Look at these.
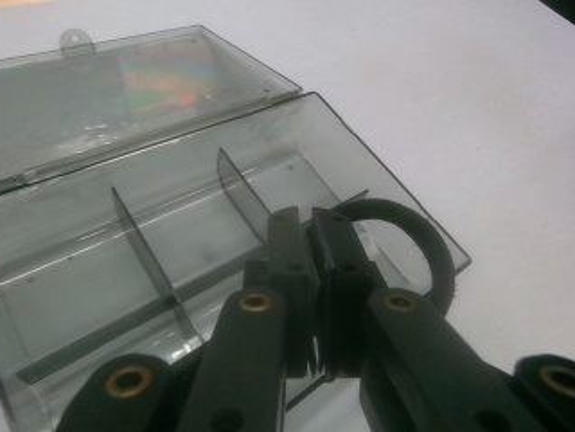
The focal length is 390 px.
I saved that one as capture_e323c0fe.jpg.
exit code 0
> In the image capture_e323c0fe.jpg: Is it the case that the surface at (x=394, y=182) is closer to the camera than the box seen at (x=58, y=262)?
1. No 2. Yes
1. No
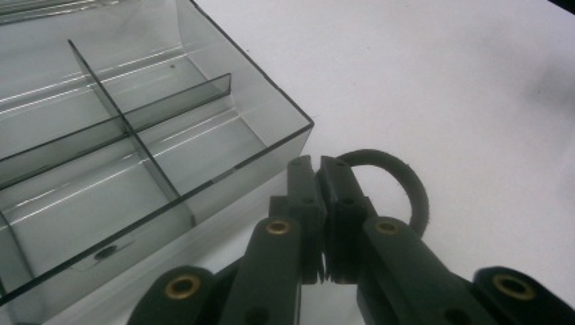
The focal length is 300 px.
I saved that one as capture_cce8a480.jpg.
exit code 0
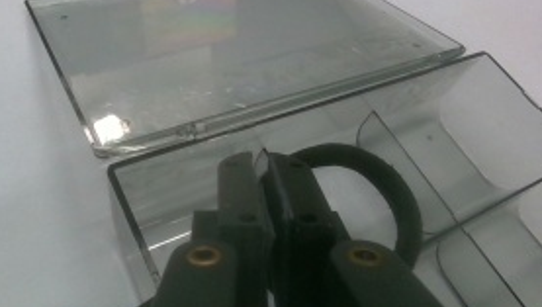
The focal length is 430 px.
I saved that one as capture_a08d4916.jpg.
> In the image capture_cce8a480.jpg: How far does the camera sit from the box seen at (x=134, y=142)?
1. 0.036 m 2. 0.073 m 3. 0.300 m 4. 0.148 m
4. 0.148 m
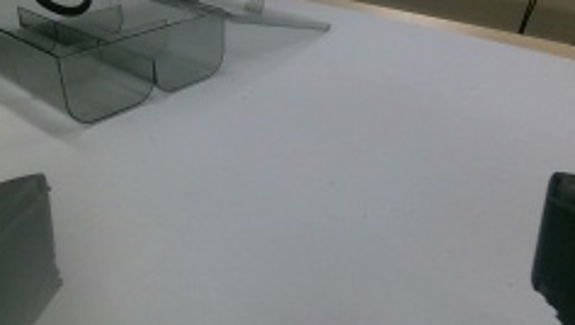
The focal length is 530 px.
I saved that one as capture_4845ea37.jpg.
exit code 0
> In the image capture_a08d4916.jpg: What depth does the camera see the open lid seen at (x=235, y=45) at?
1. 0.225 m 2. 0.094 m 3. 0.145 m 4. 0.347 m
1. 0.225 m
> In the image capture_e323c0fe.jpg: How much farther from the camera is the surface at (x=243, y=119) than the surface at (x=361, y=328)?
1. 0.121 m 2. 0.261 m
1. 0.121 m
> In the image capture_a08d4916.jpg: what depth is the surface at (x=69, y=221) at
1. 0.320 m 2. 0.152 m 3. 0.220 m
2. 0.152 m
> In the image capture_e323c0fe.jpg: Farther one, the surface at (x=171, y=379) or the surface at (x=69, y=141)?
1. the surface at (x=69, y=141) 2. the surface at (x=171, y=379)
1. the surface at (x=69, y=141)
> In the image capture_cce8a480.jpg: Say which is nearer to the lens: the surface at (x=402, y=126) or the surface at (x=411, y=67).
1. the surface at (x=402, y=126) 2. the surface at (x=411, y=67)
1. the surface at (x=402, y=126)
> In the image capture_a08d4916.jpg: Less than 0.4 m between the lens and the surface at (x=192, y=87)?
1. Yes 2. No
1. Yes
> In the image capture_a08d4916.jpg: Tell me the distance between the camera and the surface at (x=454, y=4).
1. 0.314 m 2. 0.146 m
1. 0.314 m
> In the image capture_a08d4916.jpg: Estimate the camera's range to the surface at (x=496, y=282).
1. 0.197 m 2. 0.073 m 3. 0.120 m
1. 0.197 m
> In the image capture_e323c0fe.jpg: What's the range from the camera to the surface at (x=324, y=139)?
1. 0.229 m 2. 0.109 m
1. 0.229 m
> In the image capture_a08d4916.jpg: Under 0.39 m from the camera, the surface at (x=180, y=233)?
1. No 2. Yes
2. Yes
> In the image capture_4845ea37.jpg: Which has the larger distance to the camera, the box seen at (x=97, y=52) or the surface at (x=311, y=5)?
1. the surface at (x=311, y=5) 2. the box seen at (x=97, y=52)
1. the surface at (x=311, y=5)
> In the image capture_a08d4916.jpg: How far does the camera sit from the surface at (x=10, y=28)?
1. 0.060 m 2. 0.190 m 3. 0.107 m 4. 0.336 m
2. 0.190 m
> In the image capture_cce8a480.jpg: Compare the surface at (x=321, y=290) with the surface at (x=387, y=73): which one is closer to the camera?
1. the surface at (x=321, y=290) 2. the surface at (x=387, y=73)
1. the surface at (x=321, y=290)
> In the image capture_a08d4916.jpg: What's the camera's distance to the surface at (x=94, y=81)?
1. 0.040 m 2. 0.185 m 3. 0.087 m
2. 0.185 m
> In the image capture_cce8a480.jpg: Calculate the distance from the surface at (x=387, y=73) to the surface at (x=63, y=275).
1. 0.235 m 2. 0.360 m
1. 0.235 m
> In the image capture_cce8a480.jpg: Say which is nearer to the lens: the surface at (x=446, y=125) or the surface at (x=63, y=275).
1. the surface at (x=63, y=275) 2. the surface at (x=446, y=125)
1. the surface at (x=63, y=275)
